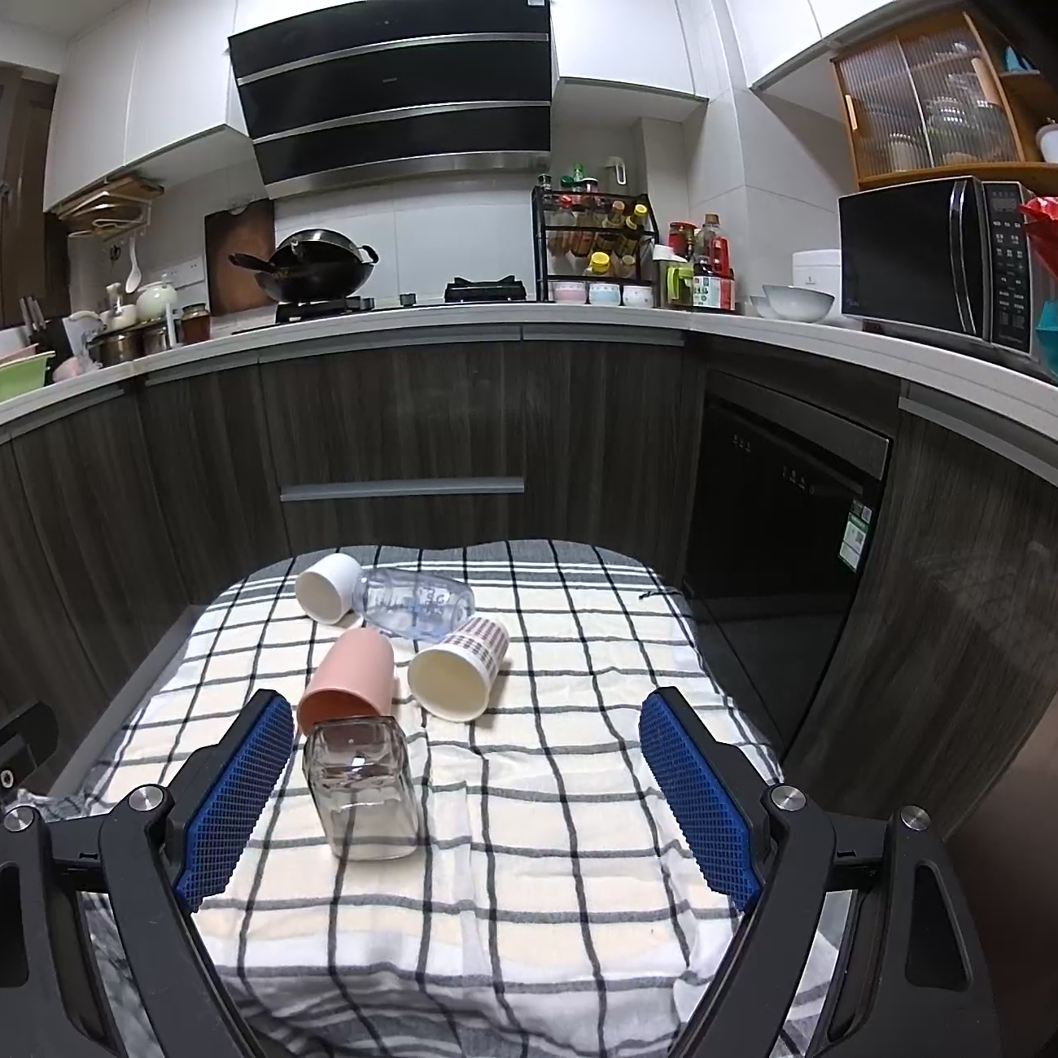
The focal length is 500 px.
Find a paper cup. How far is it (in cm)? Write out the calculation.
Location: (451, 677)
Edges: (420, 652), (495, 678)
Span in the image = √((495 − 420)² + (678 − 652)²) = 79 px
Physical span ≈ 6.6 cm
Distance from the camera = focal length × physical span / span in the image = 500 × 6.6 / 79 = 41.8 cm
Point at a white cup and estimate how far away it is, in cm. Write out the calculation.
Location: (325, 589)
Edges: (305, 611), (356, 560)
Span in the image = √((356 − 305)² + (611 − 560)²) = 72 px
Physical span ≈ 8.5 cm
Distance from the camera = focal length × physical span / span in the image = 500 × 8.5 / 72 = 59.0 cm
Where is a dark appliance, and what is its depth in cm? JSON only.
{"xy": [790, 475], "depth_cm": 65.1}
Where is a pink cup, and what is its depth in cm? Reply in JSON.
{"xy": [351, 681], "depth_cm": 37.0}
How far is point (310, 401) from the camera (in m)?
1.057
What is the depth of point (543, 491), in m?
1.135
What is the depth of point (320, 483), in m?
1.153
